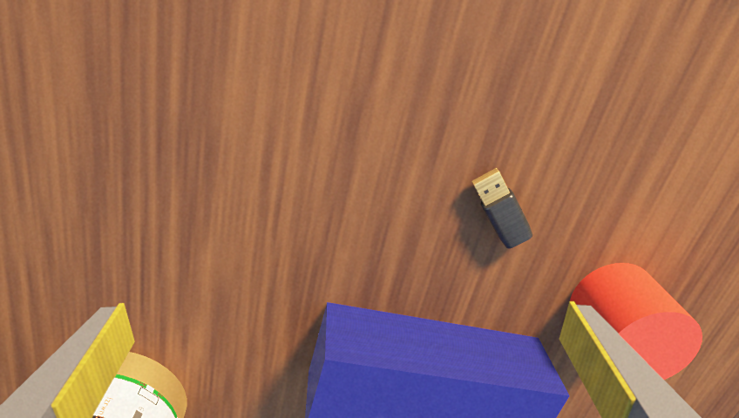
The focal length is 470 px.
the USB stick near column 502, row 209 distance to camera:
8.1in
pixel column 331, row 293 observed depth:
9.2in
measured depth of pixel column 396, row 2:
6.9in
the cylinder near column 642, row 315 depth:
8.0in
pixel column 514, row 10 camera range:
7.0in
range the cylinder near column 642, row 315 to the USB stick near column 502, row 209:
2.9in
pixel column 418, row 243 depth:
8.8in
